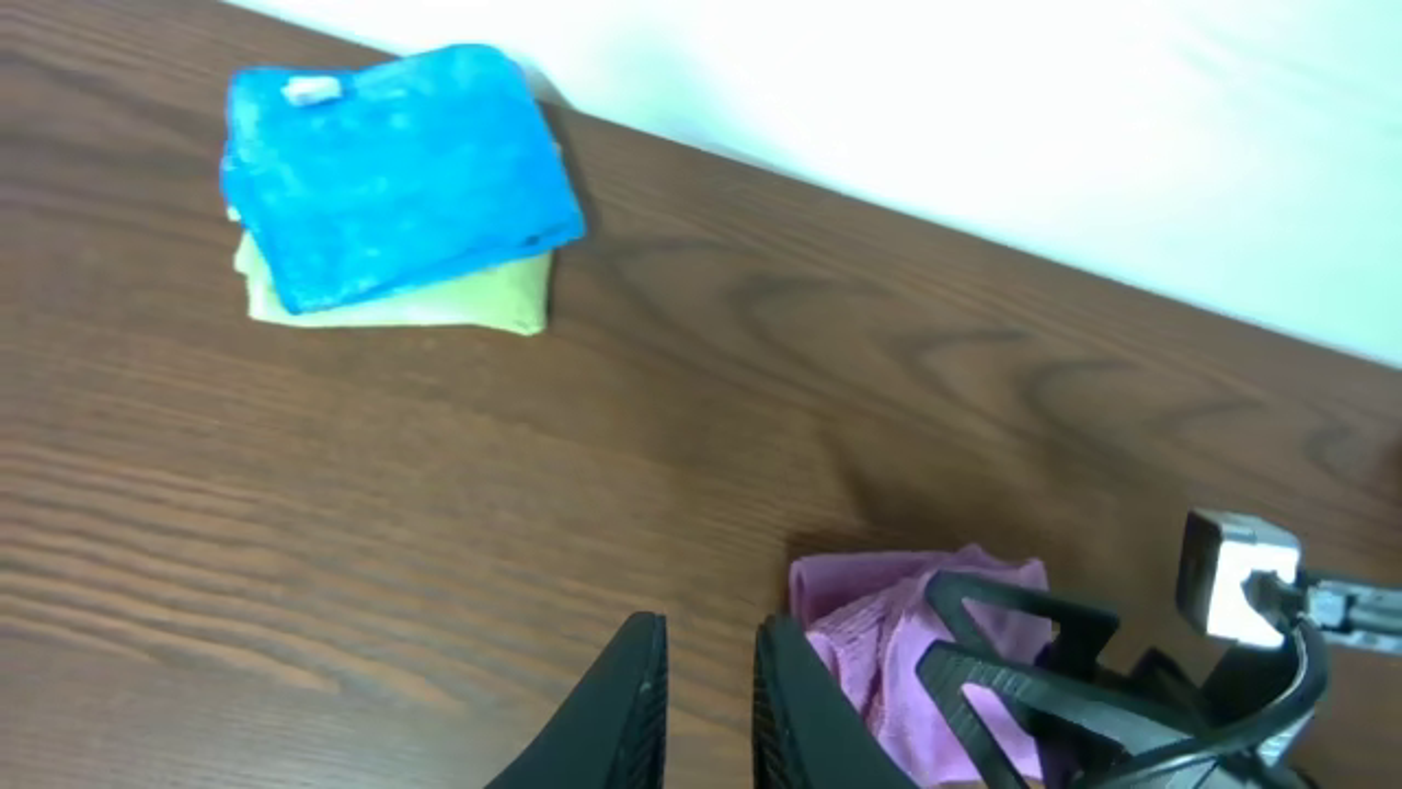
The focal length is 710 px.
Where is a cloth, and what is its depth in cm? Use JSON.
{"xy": [397, 183], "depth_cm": 34.8}
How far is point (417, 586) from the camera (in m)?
0.346
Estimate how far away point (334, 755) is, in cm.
31.6
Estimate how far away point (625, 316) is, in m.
0.418
